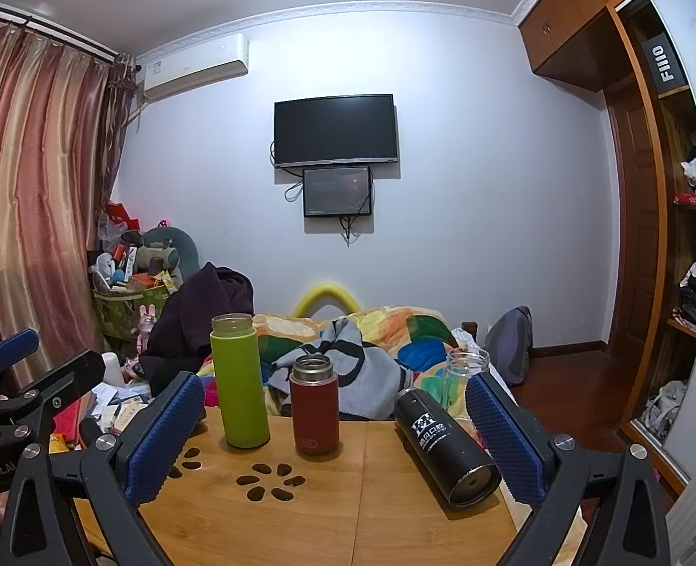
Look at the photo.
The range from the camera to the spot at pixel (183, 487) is 0.27m.
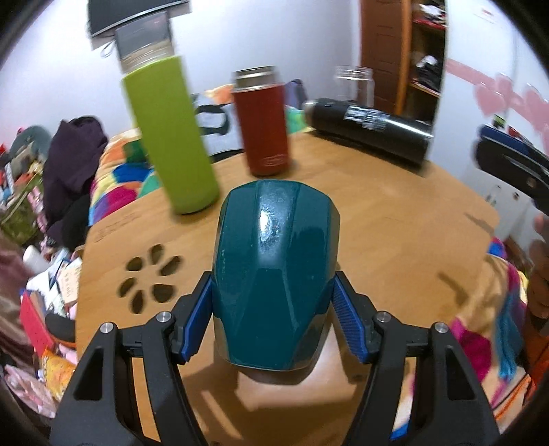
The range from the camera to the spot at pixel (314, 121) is 0.31m.
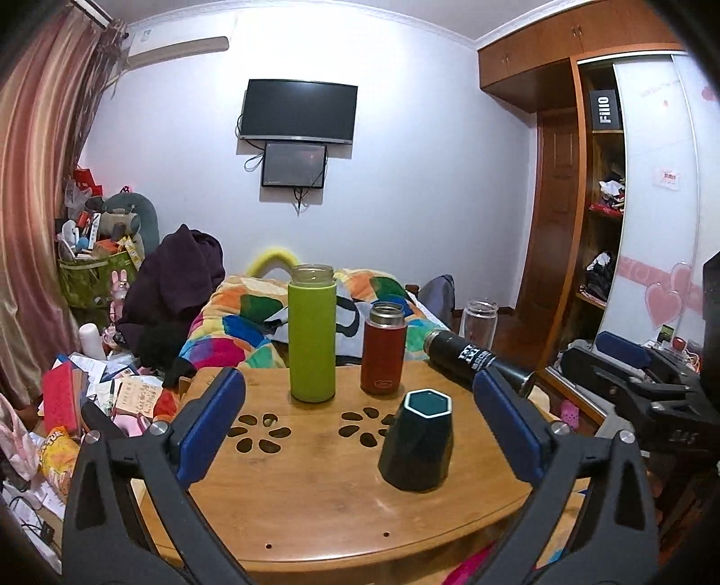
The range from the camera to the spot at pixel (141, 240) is 1.32m.
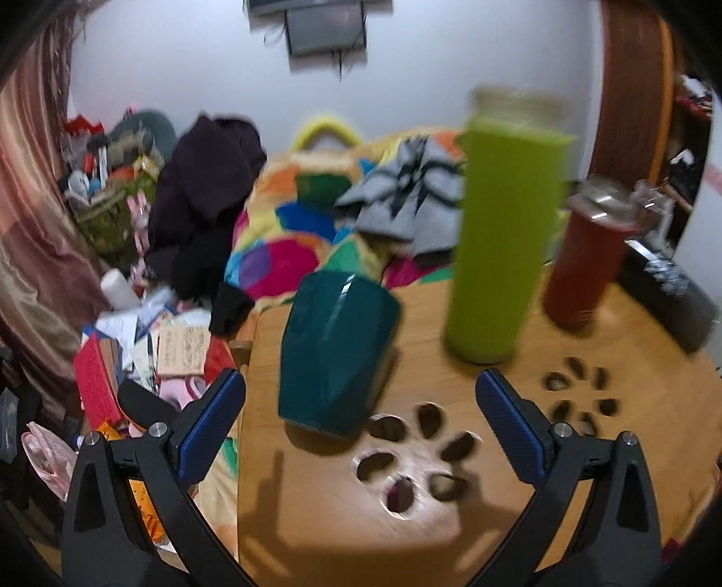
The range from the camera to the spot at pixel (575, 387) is 0.16m.
